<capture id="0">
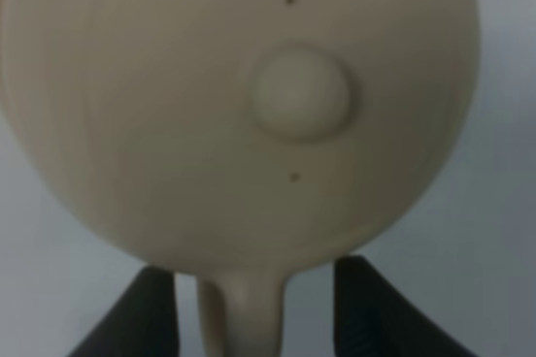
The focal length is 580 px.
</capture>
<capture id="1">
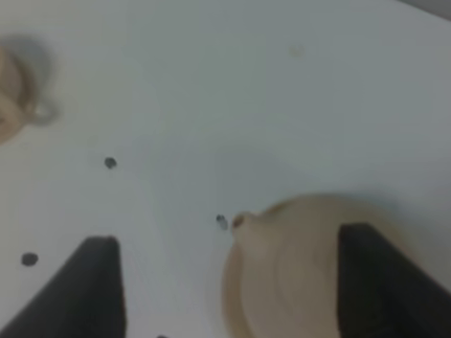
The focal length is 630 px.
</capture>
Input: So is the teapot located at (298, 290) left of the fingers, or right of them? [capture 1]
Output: right
